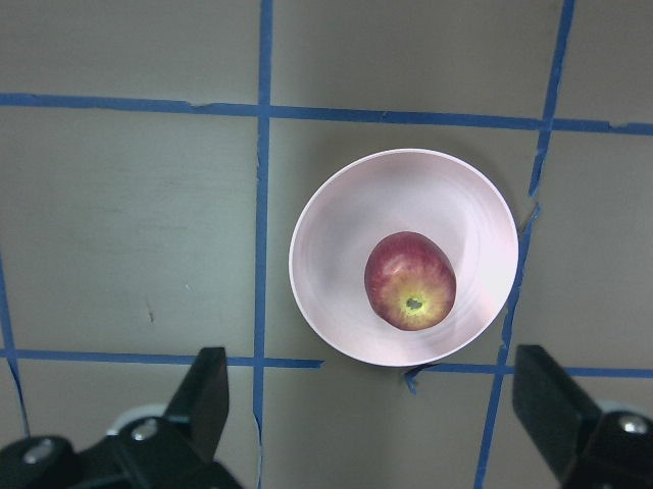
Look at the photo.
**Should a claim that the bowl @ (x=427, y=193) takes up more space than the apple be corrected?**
No

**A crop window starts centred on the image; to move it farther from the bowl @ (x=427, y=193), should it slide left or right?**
Left

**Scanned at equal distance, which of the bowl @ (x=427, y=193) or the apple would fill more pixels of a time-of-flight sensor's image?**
The bowl

